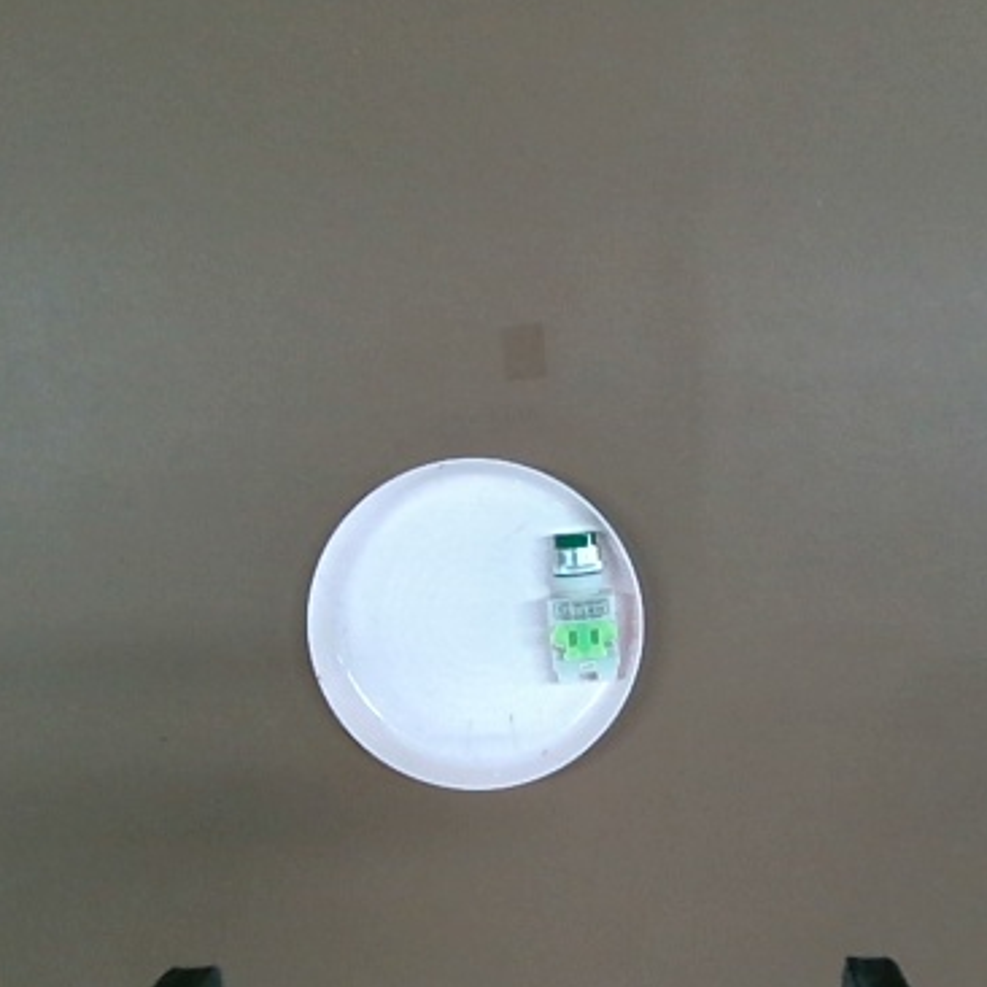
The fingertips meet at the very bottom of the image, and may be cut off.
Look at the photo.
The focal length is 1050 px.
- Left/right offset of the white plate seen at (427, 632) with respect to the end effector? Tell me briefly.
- From here, 92 millimetres to the left.
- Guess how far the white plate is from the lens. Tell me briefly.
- Approximately 589 millimetres.
